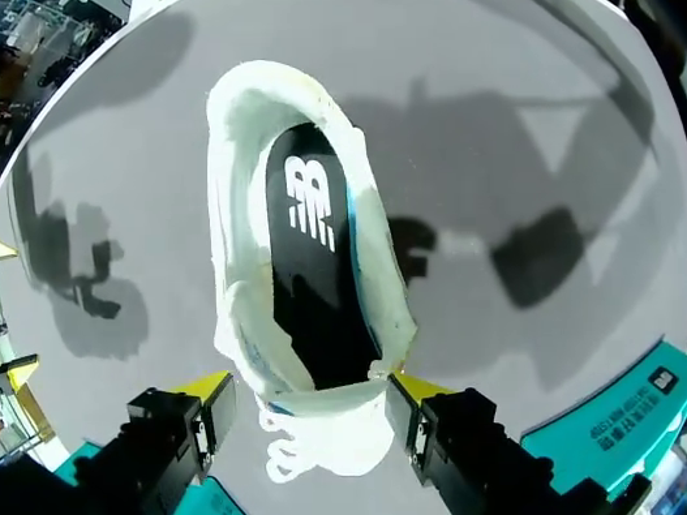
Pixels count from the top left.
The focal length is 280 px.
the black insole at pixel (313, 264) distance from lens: 17 cm.
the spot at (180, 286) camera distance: 22 cm.
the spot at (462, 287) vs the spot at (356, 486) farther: The spot at (356, 486).
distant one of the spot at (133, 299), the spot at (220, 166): The spot at (133, 299).
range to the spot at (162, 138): 20 cm.
